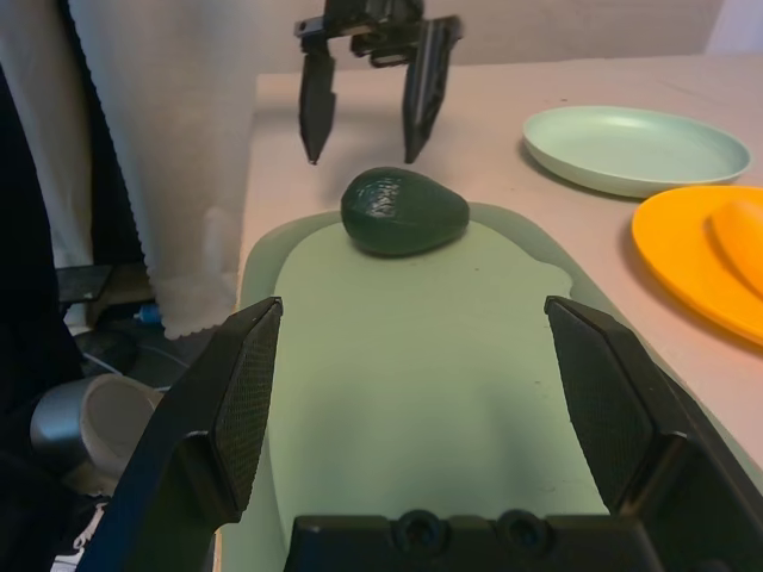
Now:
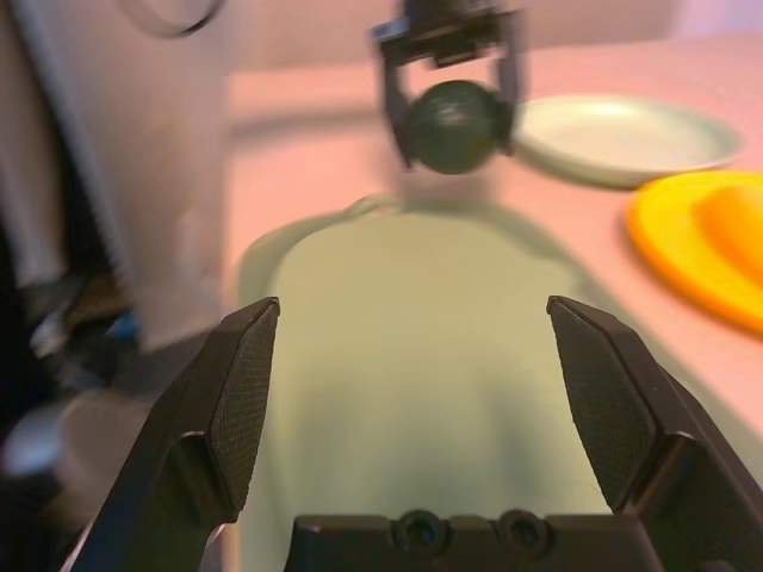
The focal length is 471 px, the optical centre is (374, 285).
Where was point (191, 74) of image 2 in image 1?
[220, 73]
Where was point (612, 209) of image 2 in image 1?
[619, 218]
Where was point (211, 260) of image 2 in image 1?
[233, 254]
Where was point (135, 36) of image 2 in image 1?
[169, 36]
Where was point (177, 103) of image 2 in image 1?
[206, 101]
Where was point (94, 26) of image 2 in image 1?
[131, 26]
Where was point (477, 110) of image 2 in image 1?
moved
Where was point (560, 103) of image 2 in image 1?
[576, 112]
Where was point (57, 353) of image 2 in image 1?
[83, 337]
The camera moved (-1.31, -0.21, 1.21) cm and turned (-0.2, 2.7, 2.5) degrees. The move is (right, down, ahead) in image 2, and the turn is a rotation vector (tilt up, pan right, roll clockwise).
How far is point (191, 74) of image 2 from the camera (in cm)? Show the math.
In image 1: (220, 73)
Lens distortion: small
Corrected for the turn = (220, 73) rotated by (0.2, -2.7, -2.5) degrees = (185, 75)
Shift in x = 185 - 191 = -6 px, too small to triangulate
Estimated depth ≈ 82.9 cm
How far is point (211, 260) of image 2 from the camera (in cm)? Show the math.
In image 1: (233, 254)
Lens distortion: small
Corrected for the turn = (233, 254) rotated by (0.2, -2.7, -2.5) degrees = (207, 259)
Shift in x = 207 - 211 = -4 px, too small to triangulate
Estimated depth ≈ 107.2 cm
